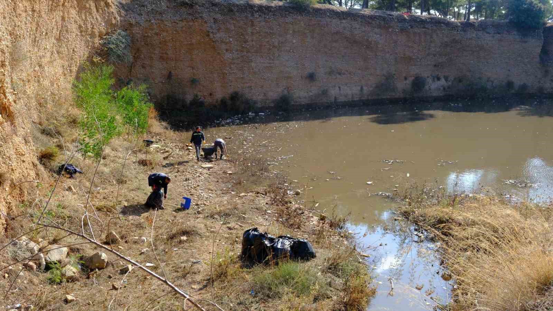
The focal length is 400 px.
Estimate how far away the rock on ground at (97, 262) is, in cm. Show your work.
Edges: (84, 260), (107, 260)
True span ≈ 33.2 cm
Span in pixels = 107 - 84 = 23 px
Distance = focal length * true span / span in pixels = 400 * 33.2 / 23 = 577.4 cm
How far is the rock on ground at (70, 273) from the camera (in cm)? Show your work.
Edges: (61, 272), (78, 272)
True span ≈ 23.5 cm
Span in pixels = 78 - 61 = 17 px
Distance = focal length * true span / span in pixels = 400 * 23.5 / 17 = 552.9 cm
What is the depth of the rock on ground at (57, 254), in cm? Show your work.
Edges: (45, 253), (67, 253)
True span ≈ 31.2 cm
Span in pixels = 67 - 45 = 22 px
Distance = focal length * true span / span in pixels = 400 * 31.2 / 22 = 567.3 cm
